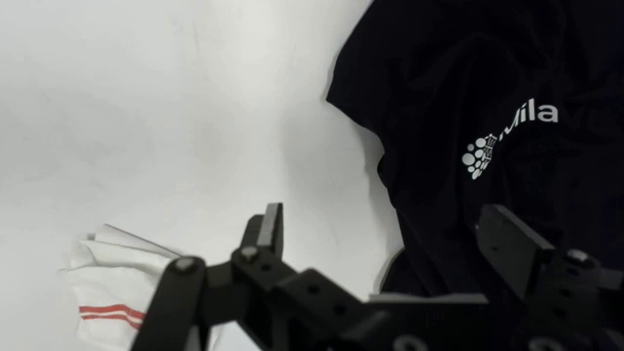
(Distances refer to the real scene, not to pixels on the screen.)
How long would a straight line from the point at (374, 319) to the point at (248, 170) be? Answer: 28.4 centimetres
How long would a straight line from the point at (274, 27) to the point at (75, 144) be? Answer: 23.1 centimetres
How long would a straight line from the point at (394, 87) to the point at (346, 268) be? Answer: 20.4 centimetres
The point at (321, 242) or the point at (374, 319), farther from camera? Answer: the point at (321, 242)
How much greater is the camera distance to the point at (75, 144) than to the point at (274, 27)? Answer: 5.9 centimetres
